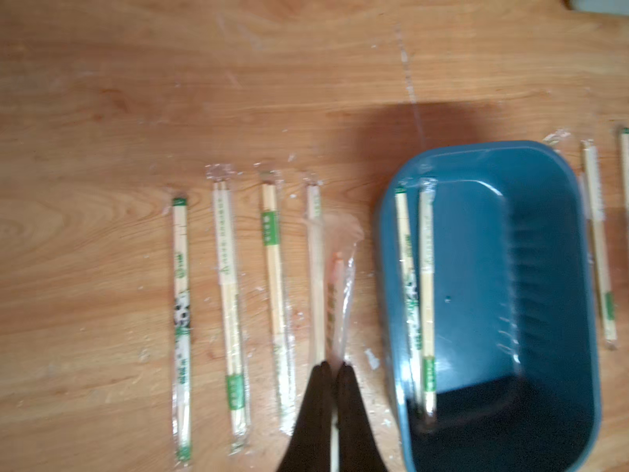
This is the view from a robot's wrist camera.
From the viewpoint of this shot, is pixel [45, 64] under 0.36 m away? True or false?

True

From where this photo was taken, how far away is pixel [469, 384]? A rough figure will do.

It's 0.25 m away.

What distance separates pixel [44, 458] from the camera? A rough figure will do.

Maybe 0.22 m.

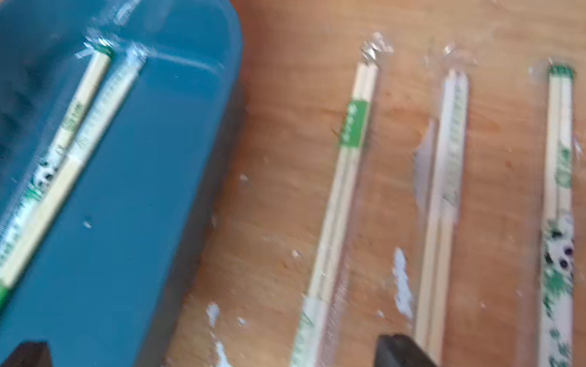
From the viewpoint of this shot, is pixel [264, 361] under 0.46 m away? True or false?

True

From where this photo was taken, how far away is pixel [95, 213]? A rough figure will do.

It's 0.28 m away.

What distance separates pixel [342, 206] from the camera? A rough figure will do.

Maybe 0.26 m.

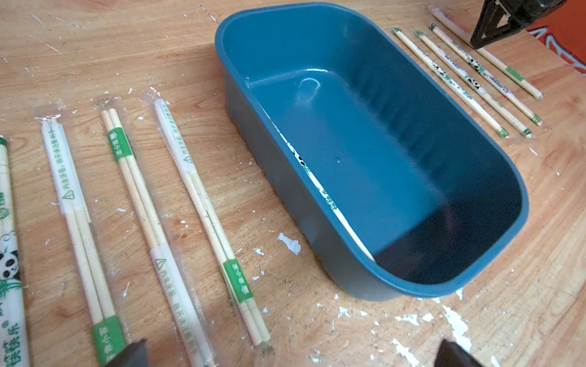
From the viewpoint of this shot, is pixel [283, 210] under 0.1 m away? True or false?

False

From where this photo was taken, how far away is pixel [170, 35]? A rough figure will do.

It's 0.30 m away.

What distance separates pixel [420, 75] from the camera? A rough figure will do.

Maybe 0.26 m.

